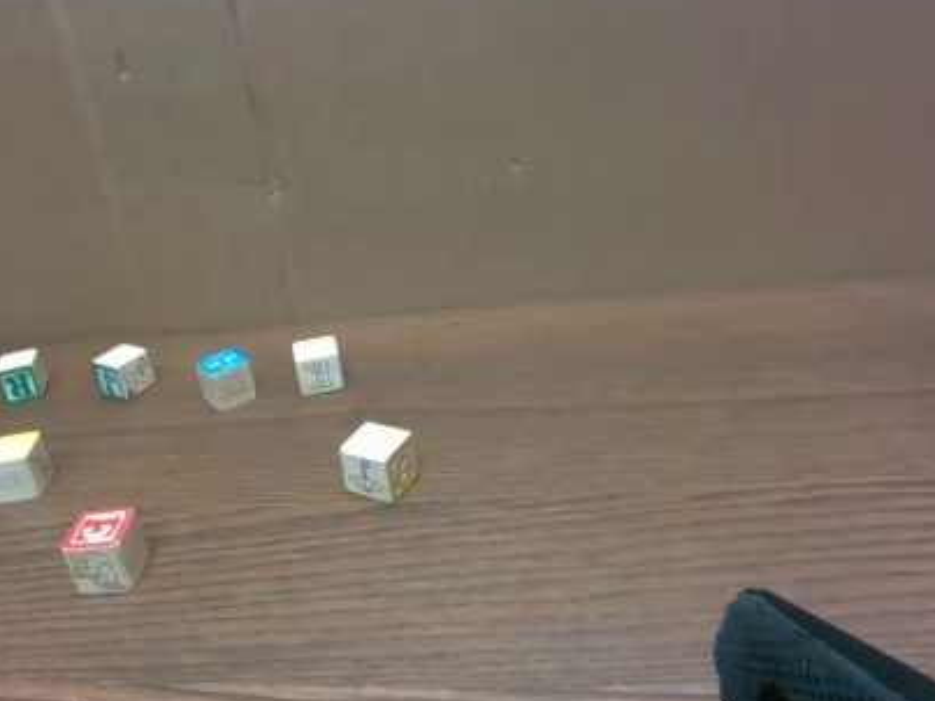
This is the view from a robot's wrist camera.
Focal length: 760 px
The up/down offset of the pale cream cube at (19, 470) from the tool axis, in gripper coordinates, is 0.18 meters down.
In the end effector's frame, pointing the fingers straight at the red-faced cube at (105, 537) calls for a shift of 0.13 meters left and 0.17 meters down.
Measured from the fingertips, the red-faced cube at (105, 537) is 0.31 meters away.
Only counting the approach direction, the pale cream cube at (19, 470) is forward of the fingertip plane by 0.31 meters.
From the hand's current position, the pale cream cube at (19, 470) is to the left.
